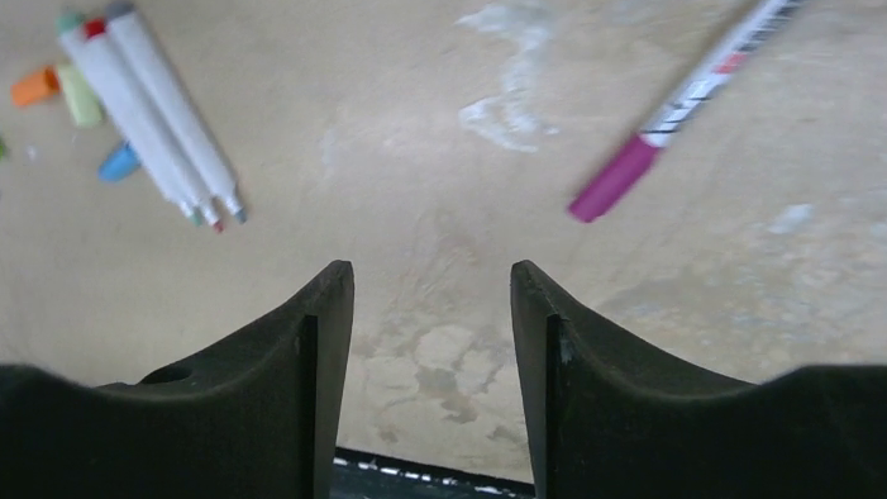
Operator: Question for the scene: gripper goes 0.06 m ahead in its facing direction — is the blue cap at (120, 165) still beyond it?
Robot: Yes
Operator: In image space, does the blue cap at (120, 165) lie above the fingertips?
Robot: Yes
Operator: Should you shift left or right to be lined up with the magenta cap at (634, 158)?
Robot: right
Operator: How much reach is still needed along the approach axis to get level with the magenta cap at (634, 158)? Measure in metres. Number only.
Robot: 0.057
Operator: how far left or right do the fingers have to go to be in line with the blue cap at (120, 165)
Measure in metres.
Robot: left by 0.159
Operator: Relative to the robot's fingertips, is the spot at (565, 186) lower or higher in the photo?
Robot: Higher
